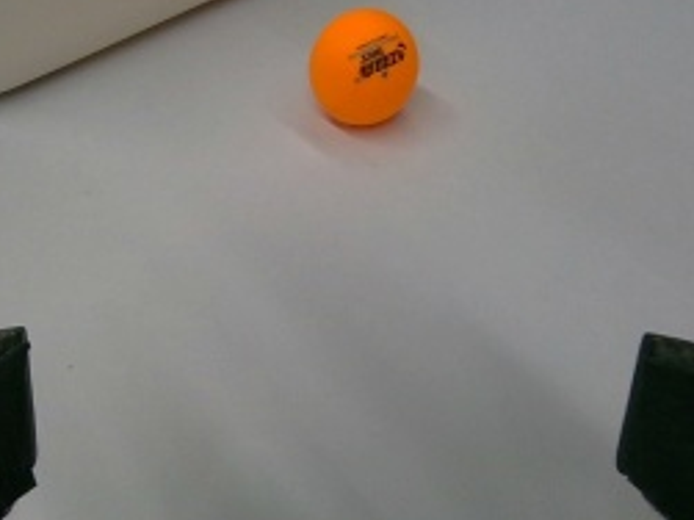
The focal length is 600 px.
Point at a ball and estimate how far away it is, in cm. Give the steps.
Pixel: (363, 65)
Endpoints: (364, 9), (364, 125)
Apparent span = 125 - 9 = 116 px
Actual span ~ 3.9 cm
Distance = focal length * actual span / apparent span = 600 * 3.9 / 116 = 20.2 cm
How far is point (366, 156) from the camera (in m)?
0.222
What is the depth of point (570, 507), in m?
0.143
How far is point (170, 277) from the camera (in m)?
0.194
